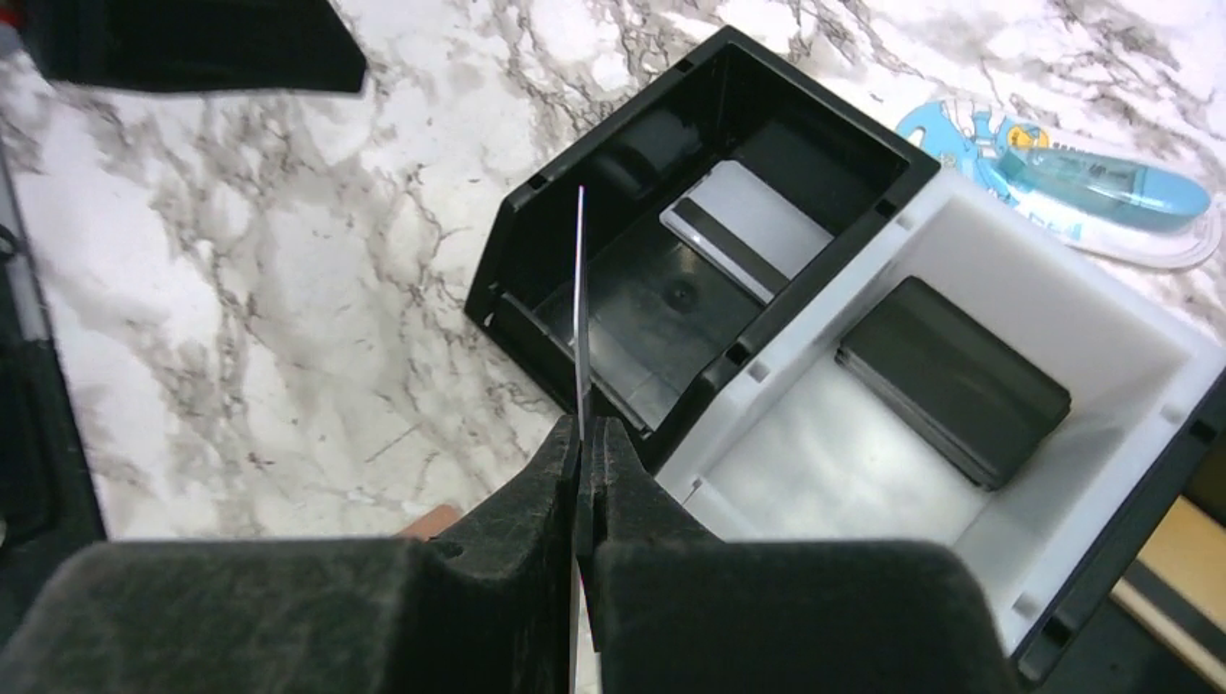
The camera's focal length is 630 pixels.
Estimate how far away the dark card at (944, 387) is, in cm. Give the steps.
Physical span ≈ 5.6 cm
Edge pixels: (911, 426), (993, 334)
Span in pixels = √((993 − 911)² + (426 − 334)²) = 123 px
Distance from the camera = focal length × physical span ÷ span in pixels = 630 × 5.6 ÷ 123 = 28.7 cm
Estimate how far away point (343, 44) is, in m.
0.189
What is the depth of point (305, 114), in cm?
39.0
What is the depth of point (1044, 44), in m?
0.378
